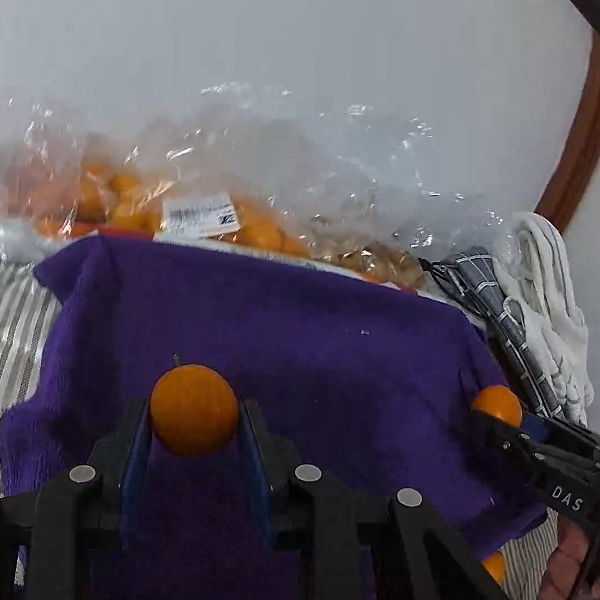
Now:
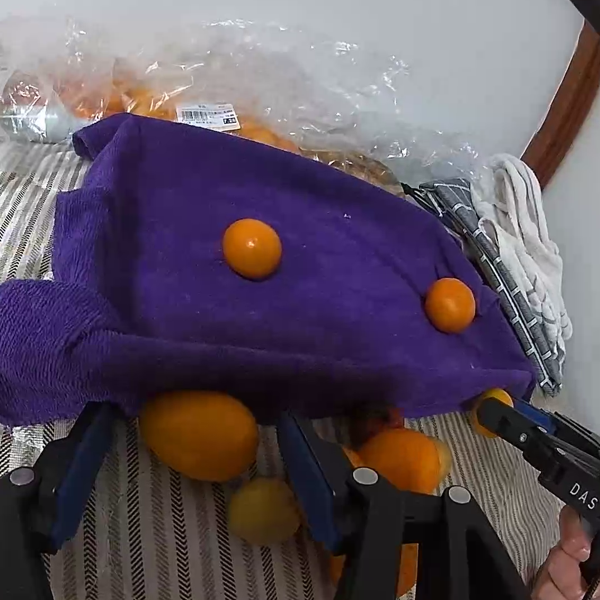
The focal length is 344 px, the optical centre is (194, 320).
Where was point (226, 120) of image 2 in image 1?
[222, 218]
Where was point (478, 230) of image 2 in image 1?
[504, 313]
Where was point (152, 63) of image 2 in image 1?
[132, 148]
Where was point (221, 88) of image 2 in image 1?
[216, 174]
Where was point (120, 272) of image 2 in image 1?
hidden
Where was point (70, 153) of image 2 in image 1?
[35, 283]
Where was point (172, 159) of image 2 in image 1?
[154, 295]
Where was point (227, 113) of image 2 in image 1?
[224, 208]
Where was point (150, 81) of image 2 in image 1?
[131, 174]
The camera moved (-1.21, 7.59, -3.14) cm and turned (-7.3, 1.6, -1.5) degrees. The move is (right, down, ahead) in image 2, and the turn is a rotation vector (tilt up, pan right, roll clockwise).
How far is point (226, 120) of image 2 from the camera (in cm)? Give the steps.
Same point in image 1: (222, 218)
Lens distortion: too large to triangulate
Depth ~ 28.2 cm
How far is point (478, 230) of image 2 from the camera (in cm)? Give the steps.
Same point in image 1: (504, 313)
Lens distortion: too large to triangulate
Depth ~ 29.7 cm
